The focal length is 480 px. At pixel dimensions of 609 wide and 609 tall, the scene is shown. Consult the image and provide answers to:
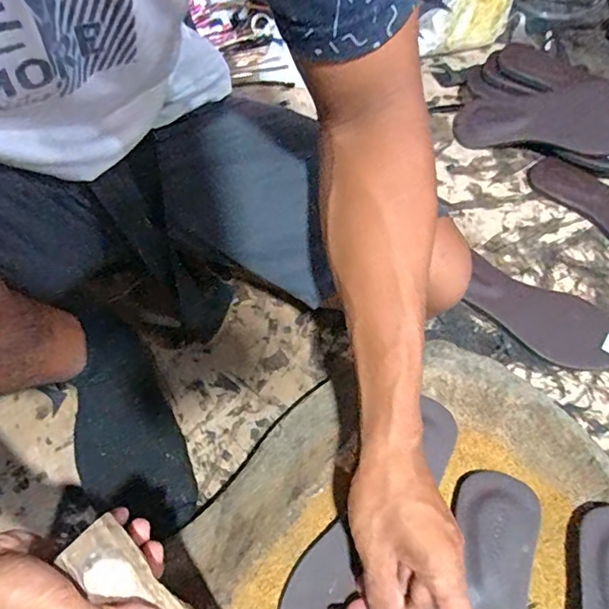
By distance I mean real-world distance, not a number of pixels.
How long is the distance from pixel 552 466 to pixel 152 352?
0.418m

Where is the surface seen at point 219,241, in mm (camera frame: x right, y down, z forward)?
(-78, -55, 457)

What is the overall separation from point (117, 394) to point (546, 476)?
417 mm

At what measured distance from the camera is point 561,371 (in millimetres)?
525

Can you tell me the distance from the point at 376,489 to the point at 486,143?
589 millimetres

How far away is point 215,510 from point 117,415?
14.7cm

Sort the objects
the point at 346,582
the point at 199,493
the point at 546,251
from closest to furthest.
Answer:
1. the point at 346,582
2. the point at 199,493
3. the point at 546,251

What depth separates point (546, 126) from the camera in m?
0.694

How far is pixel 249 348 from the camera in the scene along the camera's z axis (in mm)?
552

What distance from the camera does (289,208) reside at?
456mm

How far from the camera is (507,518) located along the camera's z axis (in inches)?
14.74

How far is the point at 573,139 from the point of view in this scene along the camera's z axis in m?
0.675

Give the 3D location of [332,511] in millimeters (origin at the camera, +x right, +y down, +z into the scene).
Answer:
(23, 172, 382)

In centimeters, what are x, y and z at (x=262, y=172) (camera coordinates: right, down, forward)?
(-3.7, -11.7, 45.8)

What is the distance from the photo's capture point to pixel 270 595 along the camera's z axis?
349 mm

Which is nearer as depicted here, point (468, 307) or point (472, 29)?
point (468, 307)

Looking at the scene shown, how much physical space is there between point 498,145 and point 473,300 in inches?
10.98

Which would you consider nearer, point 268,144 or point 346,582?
point 346,582

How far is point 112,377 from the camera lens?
0.506 m

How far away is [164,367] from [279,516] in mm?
229

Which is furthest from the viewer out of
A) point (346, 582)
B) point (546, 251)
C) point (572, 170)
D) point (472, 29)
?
point (472, 29)

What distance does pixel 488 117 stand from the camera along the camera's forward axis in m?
0.726

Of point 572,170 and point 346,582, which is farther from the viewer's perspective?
point 572,170
